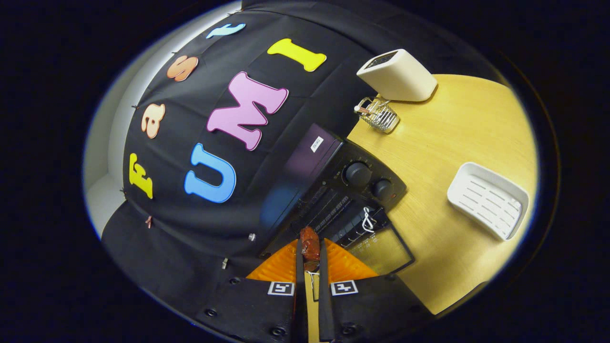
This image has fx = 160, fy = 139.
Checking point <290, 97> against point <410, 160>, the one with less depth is point <410, 160>.
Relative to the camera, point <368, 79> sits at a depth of 37.0 centimetres.
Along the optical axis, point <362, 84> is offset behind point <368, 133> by 8.7 centimetres.
